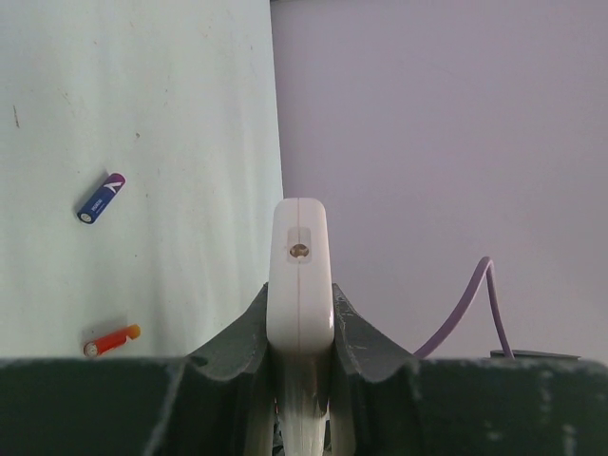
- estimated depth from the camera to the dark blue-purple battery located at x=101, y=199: 0.233 metres
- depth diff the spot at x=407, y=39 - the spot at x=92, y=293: 0.567 metres
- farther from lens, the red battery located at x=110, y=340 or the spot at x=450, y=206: the spot at x=450, y=206
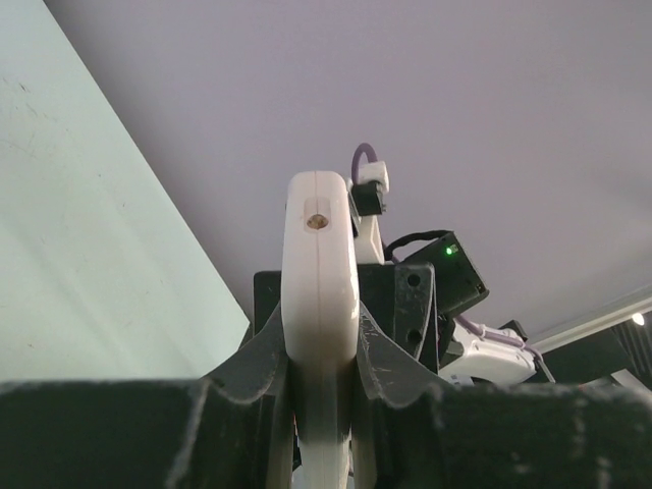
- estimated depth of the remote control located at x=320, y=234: 0.100 metres
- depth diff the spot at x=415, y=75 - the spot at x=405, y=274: 0.419 metres
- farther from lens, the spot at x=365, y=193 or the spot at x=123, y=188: the spot at x=123, y=188
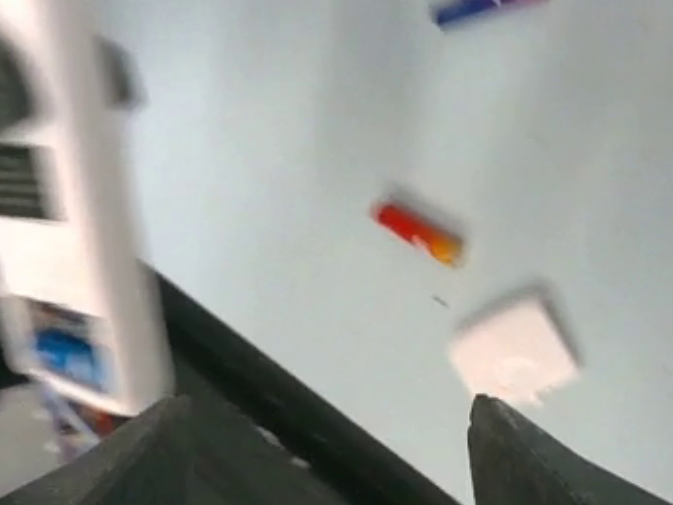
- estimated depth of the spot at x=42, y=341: 0.192 metres
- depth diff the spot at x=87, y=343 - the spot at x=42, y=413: -0.437 metres
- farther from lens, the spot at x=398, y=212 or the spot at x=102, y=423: the spot at x=102, y=423
